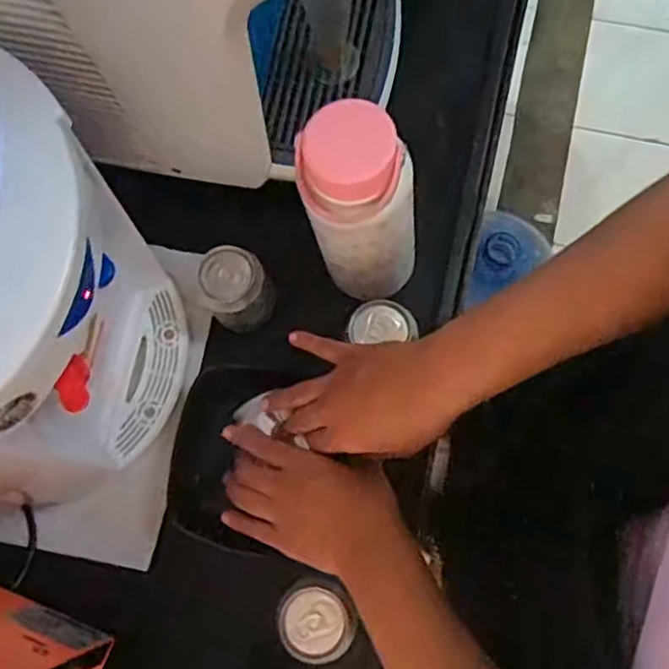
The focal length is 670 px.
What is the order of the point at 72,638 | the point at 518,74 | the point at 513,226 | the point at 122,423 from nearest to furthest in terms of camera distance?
the point at 72,638
the point at 122,423
the point at 513,226
the point at 518,74

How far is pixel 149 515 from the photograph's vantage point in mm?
642

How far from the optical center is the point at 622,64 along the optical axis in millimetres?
1632

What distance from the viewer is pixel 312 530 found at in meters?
0.503

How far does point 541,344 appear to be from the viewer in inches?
16.58

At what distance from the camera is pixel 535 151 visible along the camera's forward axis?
4.904 feet

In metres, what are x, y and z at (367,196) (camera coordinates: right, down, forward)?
(0.023, -0.099, 0.483)

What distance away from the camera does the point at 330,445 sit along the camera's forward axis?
51.7 cm

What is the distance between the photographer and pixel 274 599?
69.9 centimetres

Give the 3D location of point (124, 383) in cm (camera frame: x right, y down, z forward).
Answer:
(-20.3, 4.8, 65.3)

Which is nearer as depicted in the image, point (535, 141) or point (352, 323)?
point (352, 323)

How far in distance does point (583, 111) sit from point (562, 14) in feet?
0.834

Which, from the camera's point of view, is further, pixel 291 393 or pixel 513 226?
pixel 513 226

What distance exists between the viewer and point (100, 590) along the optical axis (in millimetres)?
655

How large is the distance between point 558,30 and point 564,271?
4.523 ft

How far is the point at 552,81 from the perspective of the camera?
1488 mm

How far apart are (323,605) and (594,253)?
0.340 meters

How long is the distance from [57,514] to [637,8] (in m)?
1.643

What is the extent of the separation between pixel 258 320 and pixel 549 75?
1.131m

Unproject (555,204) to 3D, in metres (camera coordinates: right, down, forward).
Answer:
(0.487, -0.286, 1.487)

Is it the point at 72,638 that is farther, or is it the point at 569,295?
the point at 72,638

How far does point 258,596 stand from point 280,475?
0.751 feet

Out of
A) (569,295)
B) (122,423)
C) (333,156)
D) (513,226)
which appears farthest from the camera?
(513,226)
